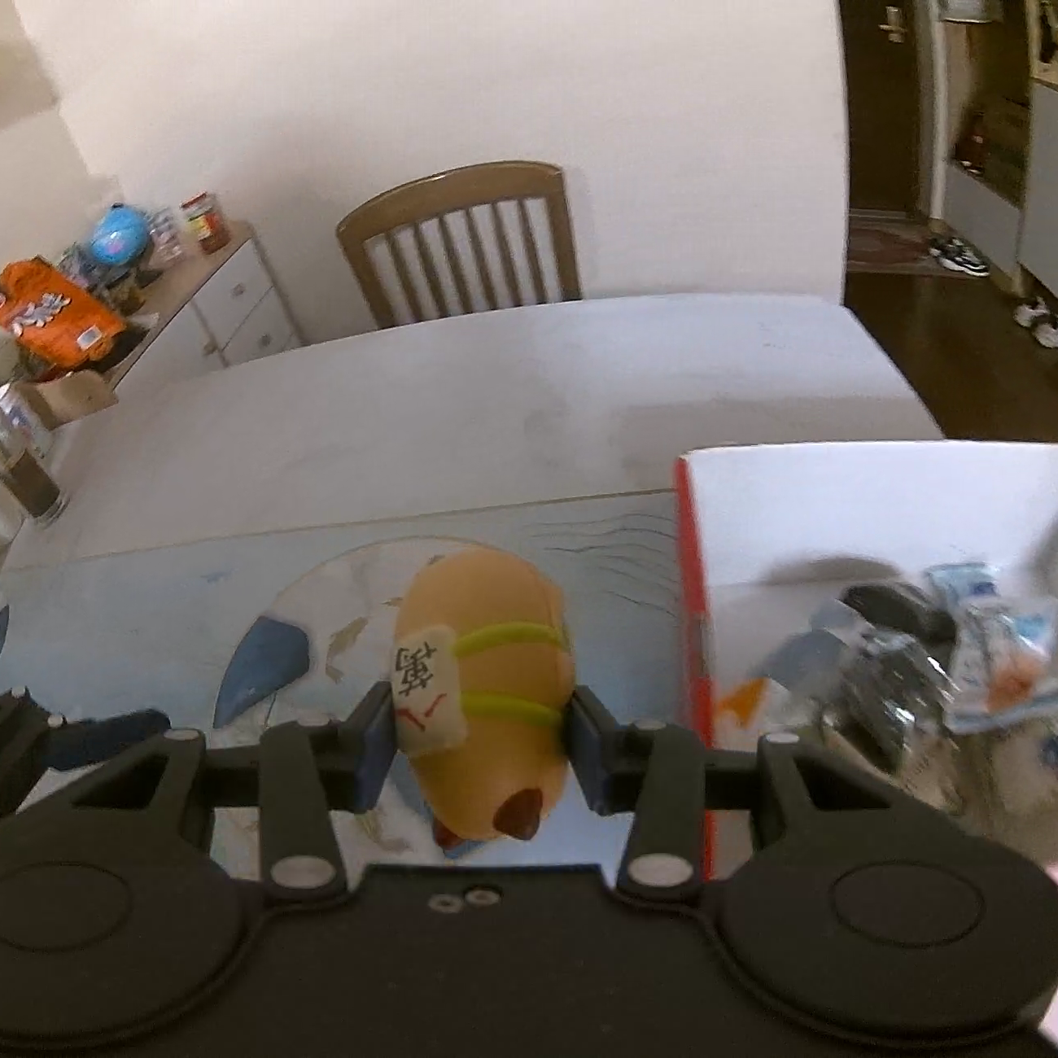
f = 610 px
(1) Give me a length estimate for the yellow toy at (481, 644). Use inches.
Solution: About 2.3 inches, I think.
